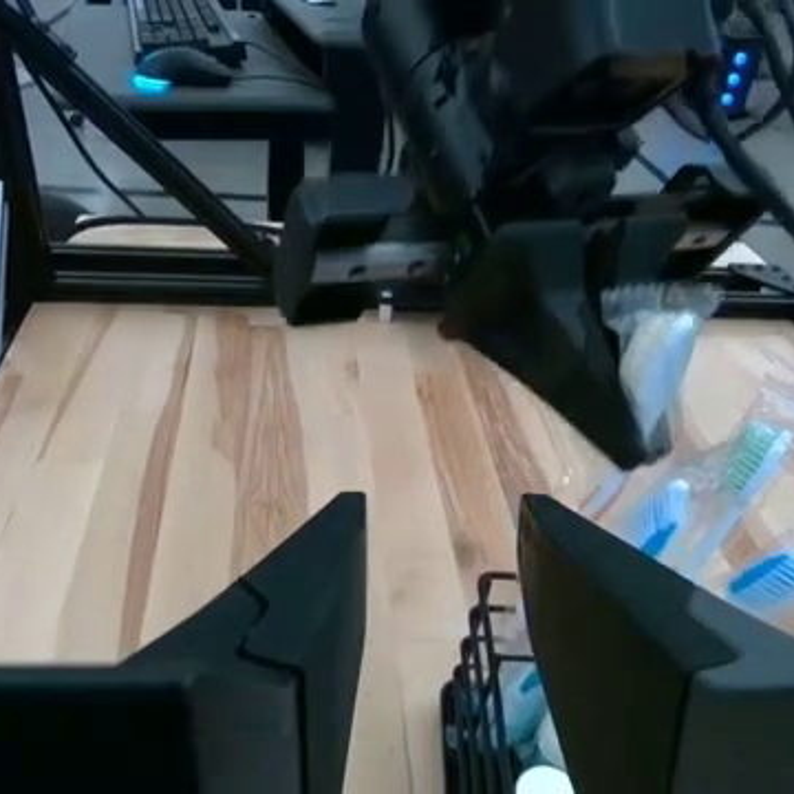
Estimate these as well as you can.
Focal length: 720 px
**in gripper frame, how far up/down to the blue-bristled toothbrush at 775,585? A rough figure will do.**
0.08 meters down

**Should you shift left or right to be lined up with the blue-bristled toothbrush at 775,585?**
Right

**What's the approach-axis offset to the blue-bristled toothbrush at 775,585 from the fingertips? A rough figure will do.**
0.10 meters

